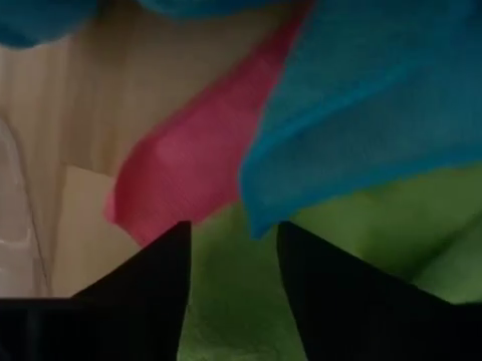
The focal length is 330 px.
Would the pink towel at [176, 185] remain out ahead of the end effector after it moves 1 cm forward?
yes
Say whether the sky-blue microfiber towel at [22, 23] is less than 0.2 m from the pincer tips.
yes
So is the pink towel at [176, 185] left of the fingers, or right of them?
left
